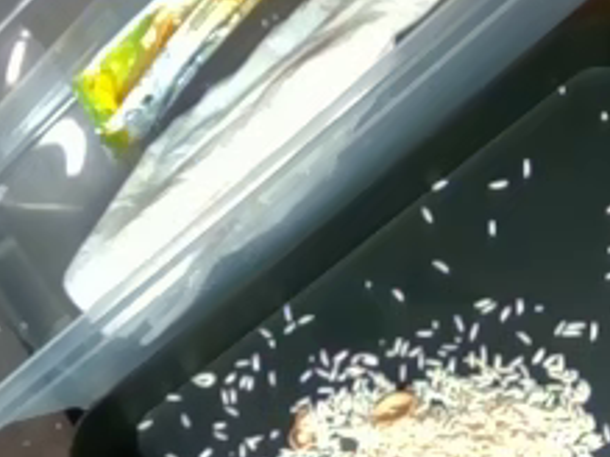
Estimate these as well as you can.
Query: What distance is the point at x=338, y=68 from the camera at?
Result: 0.333 m
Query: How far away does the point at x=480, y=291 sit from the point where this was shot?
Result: 0.343 m
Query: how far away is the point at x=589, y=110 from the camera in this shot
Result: 0.332 m
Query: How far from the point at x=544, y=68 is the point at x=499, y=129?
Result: 0.027 m
